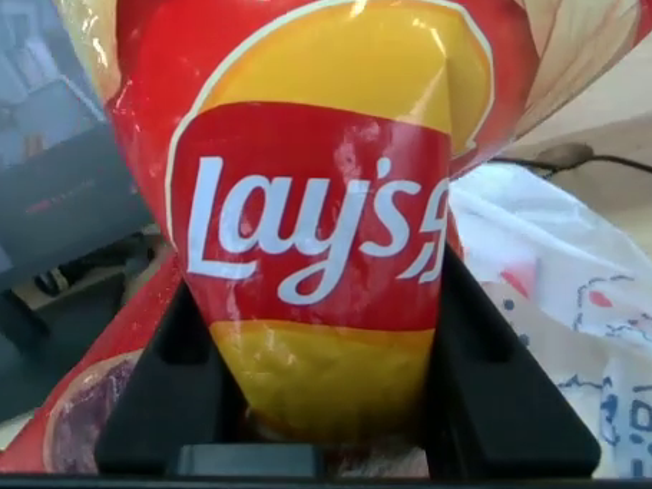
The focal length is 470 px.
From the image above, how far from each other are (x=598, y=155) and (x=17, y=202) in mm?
535

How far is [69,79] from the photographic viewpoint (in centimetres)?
38.5

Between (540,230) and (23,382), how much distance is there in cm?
50.6

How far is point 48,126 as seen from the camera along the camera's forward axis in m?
0.39

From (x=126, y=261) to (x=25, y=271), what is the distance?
0.509 ft

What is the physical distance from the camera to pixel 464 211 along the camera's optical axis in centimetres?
28.7

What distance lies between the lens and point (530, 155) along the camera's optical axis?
18.93 inches

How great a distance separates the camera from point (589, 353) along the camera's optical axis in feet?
0.90

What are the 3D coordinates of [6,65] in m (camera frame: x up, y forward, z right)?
(0.154, 0.378, -0.275)

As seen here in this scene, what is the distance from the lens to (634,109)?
458 mm

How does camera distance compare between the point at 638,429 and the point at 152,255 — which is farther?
the point at 152,255

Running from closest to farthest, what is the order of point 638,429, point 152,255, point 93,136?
point 638,429
point 93,136
point 152,255

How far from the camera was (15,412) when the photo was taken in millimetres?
438

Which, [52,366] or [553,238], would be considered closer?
[553,238]

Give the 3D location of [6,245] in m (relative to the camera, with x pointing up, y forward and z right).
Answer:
(-0.001, 0.423, -0.306)

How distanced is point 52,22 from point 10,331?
0.34m

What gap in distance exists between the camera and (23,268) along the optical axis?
0.43 meters

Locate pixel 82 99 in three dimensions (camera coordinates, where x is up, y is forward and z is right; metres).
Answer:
(0.126, 0.390, -0.213)

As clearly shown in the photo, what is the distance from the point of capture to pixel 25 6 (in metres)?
0.37

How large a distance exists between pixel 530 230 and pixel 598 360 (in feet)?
0.26

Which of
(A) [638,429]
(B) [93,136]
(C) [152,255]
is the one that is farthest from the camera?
(C) [152,255]

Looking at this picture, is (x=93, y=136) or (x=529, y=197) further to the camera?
(x=93, y=136)

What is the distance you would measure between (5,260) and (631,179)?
564 mm
